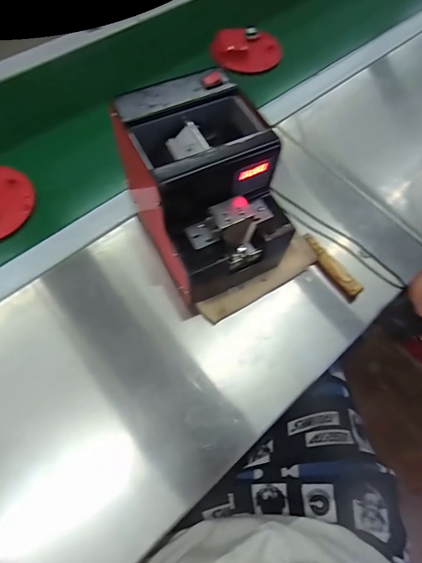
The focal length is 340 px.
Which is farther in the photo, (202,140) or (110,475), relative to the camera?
(110,475)

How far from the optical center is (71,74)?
0.568 meters

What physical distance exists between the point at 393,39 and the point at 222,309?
30.86 inches

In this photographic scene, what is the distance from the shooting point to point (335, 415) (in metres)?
0.525

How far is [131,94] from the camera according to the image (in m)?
0.325

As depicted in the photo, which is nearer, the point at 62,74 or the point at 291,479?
the point at 291,479

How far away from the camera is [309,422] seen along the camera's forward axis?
20.36 inches

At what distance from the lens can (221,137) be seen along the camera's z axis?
0.392m

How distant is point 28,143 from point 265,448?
62.1 centimetres

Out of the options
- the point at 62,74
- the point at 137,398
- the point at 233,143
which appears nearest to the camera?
the point at 233,143

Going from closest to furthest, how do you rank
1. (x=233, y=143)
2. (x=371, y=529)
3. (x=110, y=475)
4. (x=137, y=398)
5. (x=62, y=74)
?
(x=233, y=143) → (x=371, y=529) → (x=62, y=74) → (x=110, y=475) → (x=137, y=398)

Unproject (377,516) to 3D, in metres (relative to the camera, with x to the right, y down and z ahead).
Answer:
(0.213, 0.301, 0.438)

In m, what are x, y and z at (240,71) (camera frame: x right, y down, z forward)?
(0.051, -0.363, 0.594)

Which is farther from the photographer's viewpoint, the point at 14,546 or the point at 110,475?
the point at 110,475

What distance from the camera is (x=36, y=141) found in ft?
1.878

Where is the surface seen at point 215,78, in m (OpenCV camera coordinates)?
(0.004, -0.199, 0.336)

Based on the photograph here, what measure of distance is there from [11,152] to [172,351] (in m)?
0.501

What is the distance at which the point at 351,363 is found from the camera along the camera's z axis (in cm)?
80.4

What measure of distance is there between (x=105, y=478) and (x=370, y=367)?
0.597 metres

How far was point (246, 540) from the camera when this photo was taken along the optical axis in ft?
1.195

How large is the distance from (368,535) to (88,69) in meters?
0.793

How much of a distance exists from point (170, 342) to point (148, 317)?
0.081m

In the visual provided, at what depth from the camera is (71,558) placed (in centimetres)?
53.8
